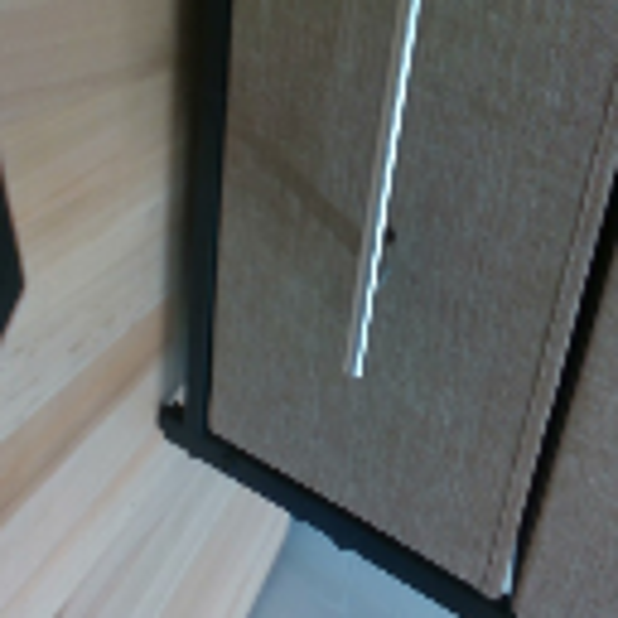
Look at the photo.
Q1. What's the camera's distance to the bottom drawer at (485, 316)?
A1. Roughly 30.8cm.

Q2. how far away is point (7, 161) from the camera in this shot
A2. Roughly 25.7cm.

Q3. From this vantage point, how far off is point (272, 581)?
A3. Roughly 81.2cm.

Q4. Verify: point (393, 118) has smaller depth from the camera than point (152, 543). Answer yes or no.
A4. Yes.

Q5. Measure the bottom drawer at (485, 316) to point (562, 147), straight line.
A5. Roughly 7.2cm.

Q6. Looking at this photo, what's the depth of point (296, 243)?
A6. Roughly 34.2cm.

